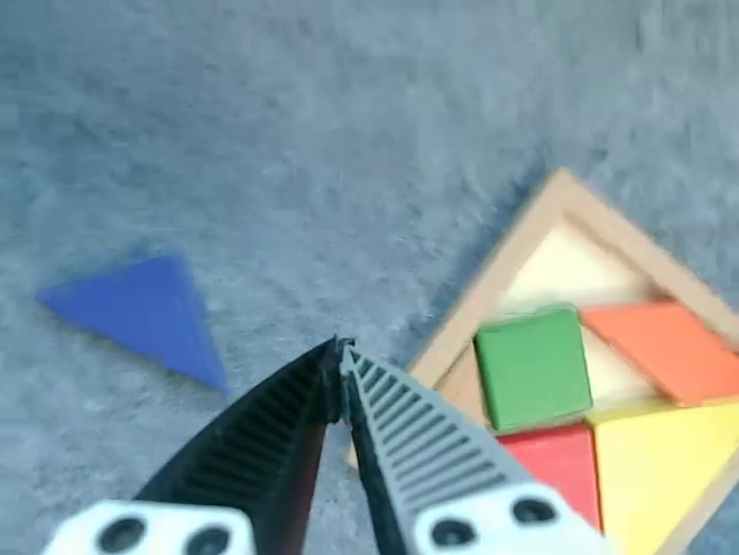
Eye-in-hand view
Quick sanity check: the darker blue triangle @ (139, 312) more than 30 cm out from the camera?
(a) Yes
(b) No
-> (b)
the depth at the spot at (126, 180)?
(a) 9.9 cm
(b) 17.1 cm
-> (b)
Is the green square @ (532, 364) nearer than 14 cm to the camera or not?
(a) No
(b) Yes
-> (a)
